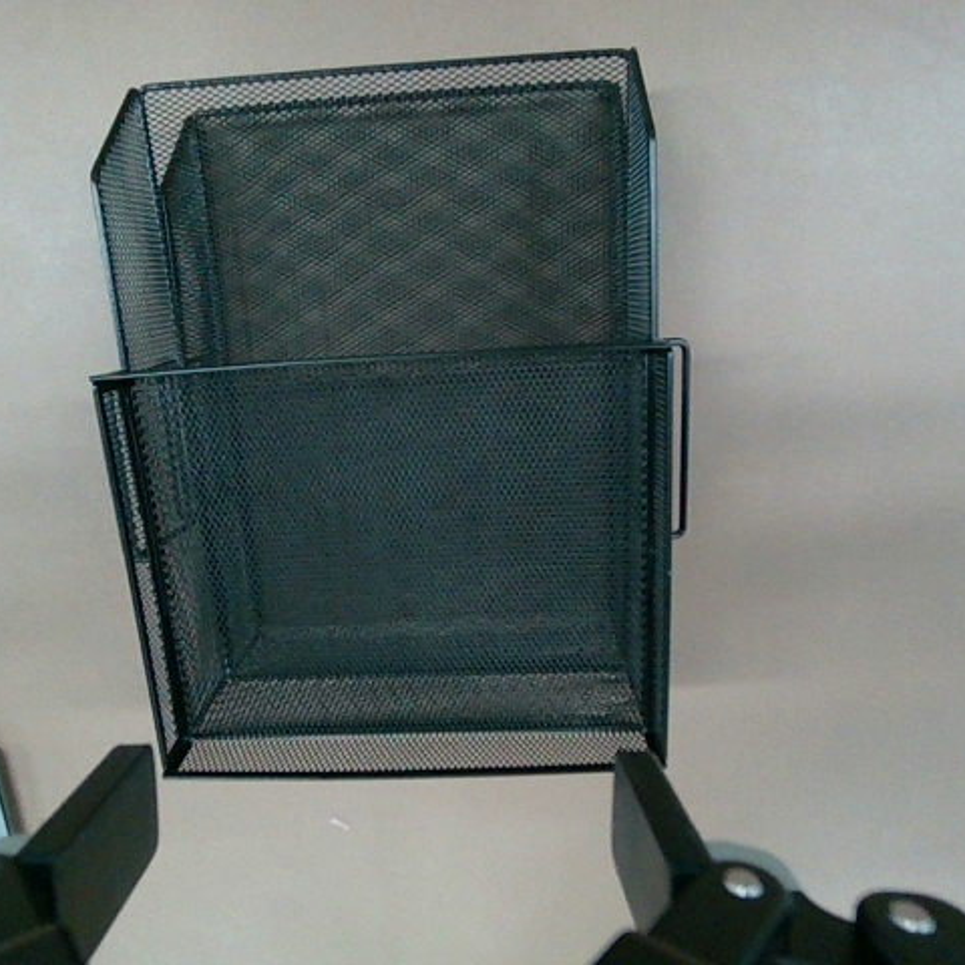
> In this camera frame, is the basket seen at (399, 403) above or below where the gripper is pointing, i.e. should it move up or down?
Up
